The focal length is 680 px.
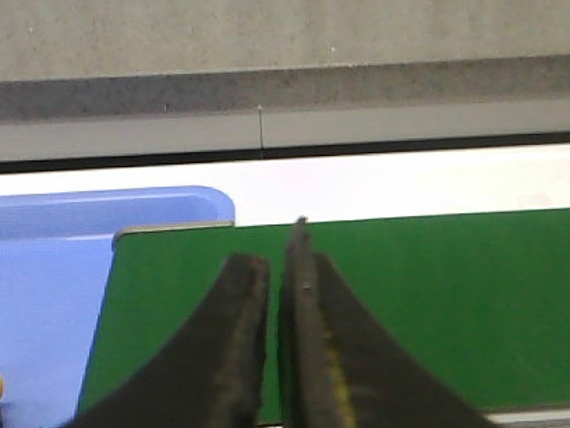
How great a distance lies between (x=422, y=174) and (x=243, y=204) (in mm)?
164

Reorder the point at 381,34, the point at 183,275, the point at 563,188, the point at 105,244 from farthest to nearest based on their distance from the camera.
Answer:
the point at 381,34, the point at 563,188, the point at 105,244, the point at 183,275

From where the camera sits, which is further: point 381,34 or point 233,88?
point 381,34

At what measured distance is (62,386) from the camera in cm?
43.9

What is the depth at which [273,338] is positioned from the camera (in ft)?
1.099

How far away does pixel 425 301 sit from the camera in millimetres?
395

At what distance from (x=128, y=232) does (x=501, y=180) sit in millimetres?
332

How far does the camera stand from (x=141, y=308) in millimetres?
397

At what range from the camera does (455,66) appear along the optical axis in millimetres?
590

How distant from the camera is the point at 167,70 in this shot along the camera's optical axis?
0.579 m

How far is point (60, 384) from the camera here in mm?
441

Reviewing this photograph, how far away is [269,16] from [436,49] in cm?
17.4

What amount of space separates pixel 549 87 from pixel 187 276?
1.256 feet

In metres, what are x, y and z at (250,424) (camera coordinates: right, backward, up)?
(-0.004, -0.079, -0.023)

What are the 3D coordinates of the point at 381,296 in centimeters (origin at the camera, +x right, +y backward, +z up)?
(5.5, -39.9, -4.6)

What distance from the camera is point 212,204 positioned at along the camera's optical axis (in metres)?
0.537

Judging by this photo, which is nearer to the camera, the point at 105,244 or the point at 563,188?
the point at 105,244

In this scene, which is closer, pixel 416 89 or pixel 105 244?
pixel 105 244

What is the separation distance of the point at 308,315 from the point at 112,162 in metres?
0.571

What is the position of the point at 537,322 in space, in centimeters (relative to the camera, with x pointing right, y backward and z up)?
(13.6, -38.0, -5.8)

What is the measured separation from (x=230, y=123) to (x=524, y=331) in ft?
1.082

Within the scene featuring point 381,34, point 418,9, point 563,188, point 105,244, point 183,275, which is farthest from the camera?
point 418,9

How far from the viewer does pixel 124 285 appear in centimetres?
41.1
